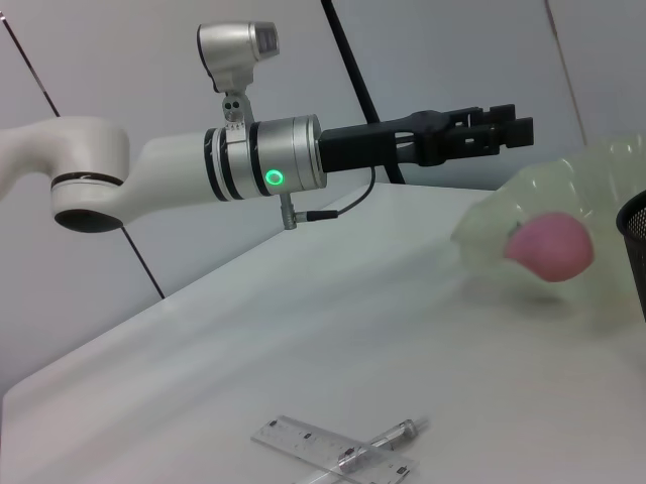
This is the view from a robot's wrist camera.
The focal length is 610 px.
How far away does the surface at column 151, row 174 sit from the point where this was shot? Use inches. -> Approximately 17.6in
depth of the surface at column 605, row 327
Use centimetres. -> Approximately 41.5cm
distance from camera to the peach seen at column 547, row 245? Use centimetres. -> Approximately 44.4cm
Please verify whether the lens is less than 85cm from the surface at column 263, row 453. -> Yes
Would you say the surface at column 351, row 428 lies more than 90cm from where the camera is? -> No
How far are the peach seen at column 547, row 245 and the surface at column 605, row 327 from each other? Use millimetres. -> Approximately 68mm
